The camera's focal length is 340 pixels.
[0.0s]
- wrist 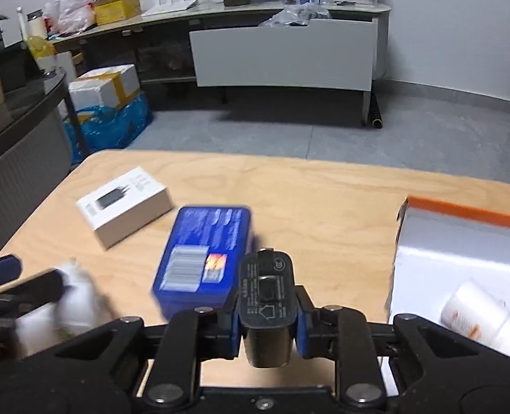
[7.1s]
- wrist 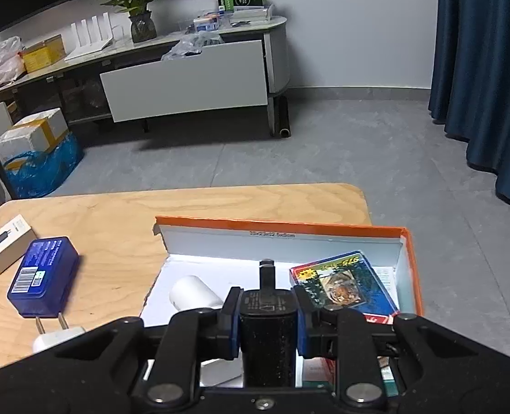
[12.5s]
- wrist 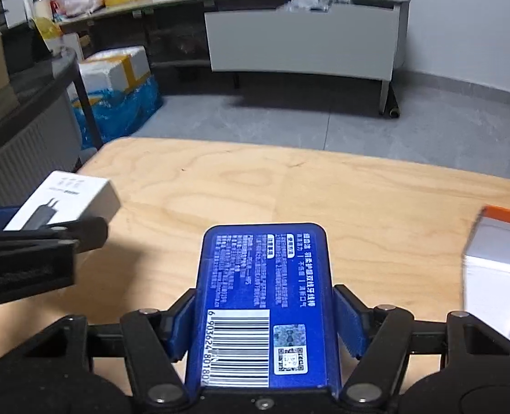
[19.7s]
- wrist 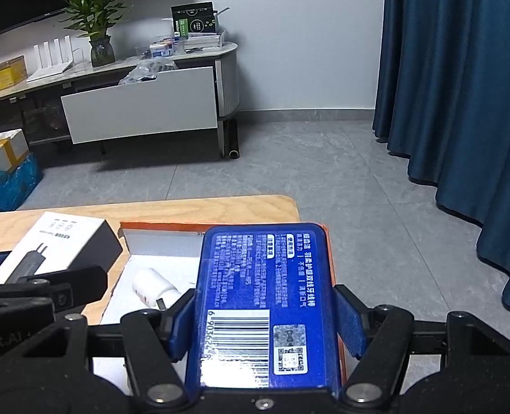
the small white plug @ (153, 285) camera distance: 0.277 m
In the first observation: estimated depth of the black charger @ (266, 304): 0.104 m
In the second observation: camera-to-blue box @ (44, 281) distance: 0.267 m
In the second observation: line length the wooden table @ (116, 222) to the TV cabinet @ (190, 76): 0.779 m
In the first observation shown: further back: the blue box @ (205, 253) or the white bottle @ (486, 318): the blue box
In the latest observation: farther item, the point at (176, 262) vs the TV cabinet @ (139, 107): the TV cabinet @ (139, 107)
